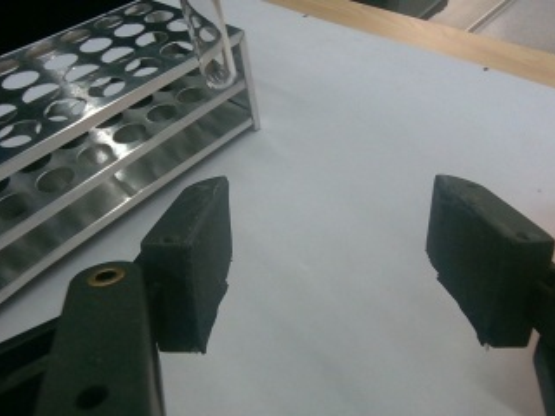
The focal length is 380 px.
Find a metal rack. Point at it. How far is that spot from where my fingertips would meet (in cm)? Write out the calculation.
Where the fingertips would meet: at (333, 229), depth ≈ 11.2 cm
Metal rack: at (77, 122), depth ≈ 17.8 cm
Forward = object depth − fingertip depth = 17.8 − 11.2 = 6.6 cm
Right of the fingertips ≈ -11.6 cm
Down from the fingertips ≈ -4.7 cm
Distance = √(forward² + right² + down²) = √(6.6² + (-11.6)² + (-4.7)²) = 14.1 cm
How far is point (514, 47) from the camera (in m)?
0.387
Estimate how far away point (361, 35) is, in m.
0.374
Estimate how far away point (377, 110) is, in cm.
29.4
